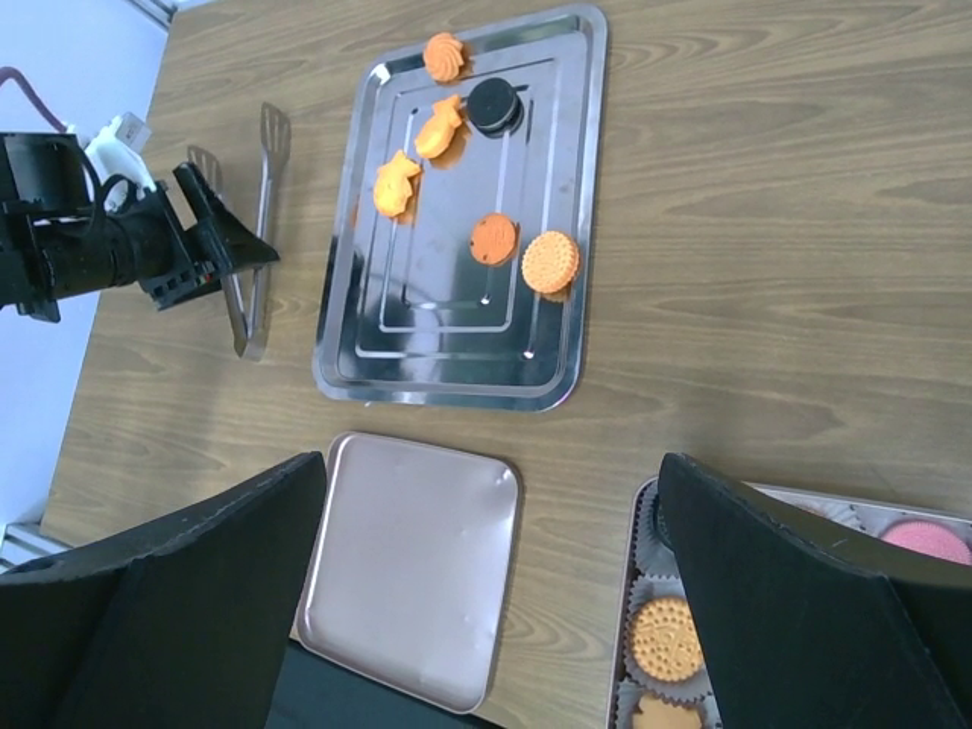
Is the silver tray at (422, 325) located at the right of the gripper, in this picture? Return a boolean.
False

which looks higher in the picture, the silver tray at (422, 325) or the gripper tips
The silver tray at (422, 325)

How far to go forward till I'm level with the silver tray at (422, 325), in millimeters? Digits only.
274

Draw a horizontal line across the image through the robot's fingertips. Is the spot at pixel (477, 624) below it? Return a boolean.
True

